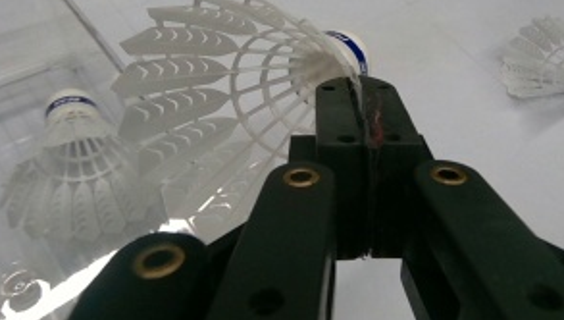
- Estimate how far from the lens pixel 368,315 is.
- The depth is 21.6 cm.
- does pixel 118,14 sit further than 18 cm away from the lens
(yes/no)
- yes
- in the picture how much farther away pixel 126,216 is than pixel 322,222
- 15.6 cm.
